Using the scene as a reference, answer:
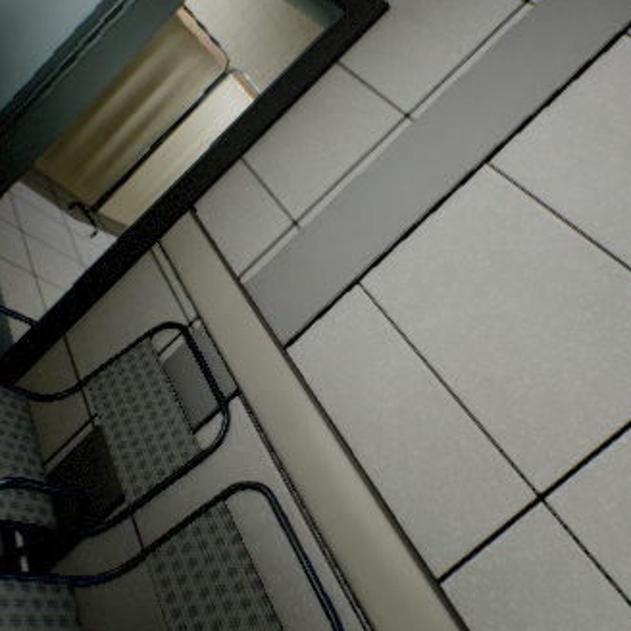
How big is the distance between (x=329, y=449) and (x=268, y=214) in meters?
0.89

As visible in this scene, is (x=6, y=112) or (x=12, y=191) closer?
(x=6, y=112)

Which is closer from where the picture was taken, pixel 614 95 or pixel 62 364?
pixel 614 95

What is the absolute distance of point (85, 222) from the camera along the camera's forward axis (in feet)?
16.8

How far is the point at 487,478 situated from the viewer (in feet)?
4.48

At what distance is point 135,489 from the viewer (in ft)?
5.70

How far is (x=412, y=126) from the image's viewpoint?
6.13 ft

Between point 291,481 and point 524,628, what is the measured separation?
62cm

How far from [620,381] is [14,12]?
13.2 ft

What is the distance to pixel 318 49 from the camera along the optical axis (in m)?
2.26

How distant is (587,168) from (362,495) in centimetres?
98

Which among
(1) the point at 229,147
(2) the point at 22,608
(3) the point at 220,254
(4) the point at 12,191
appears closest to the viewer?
(2) the point at 22,608

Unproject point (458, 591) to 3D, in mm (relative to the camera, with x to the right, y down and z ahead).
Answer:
(304, 584, 1303)

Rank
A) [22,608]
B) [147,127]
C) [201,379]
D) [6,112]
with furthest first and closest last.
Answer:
[147,127] → [6,112] → [201,379] → [22,608]

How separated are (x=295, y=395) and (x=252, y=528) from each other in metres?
0.36

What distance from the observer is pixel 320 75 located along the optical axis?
2.21 metres

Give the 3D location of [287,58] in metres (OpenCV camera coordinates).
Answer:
(-0.36, -3.33, 7.98)

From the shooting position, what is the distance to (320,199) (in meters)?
1.99

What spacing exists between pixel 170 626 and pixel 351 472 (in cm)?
57

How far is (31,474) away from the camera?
1.70 m

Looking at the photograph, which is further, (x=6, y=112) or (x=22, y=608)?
(x=6, y=112)

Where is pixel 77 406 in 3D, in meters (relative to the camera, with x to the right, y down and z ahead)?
(-0.85, 0.33, 2.20)

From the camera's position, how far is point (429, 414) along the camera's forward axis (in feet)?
4.91
